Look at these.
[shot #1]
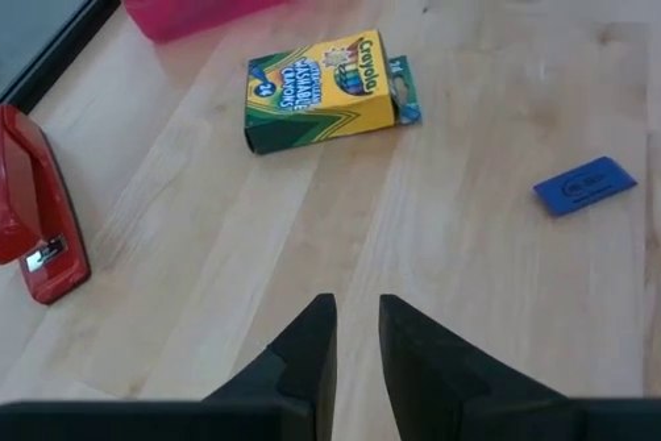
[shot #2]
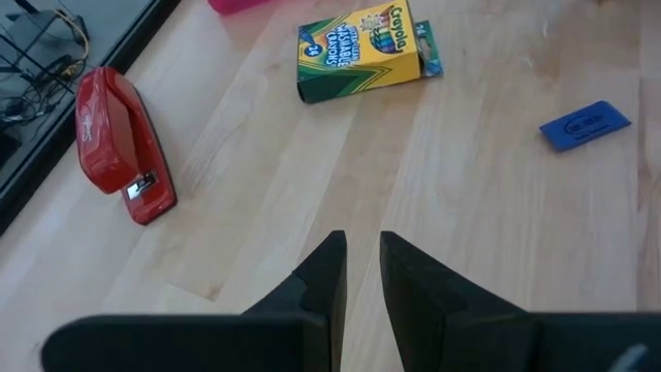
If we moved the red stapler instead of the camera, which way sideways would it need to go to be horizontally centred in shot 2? Right.
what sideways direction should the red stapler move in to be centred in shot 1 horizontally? Right.
